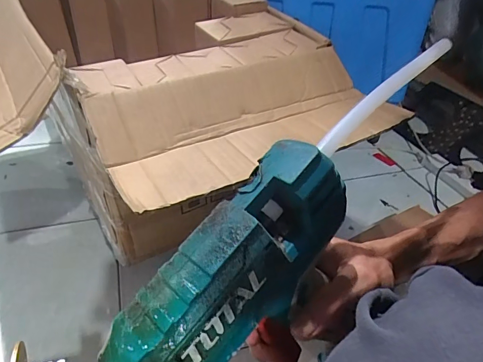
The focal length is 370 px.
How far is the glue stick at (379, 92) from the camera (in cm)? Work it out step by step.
Edges: (320, 151), (446, 38)
Real span ≈ 12.8 cm
Apparent span = √((446 - 320)² + (151 - 38)²) = 169 px
Depth = focal length · real span / apparent span = 370 · 12.8 / 169 = 28.0 cm
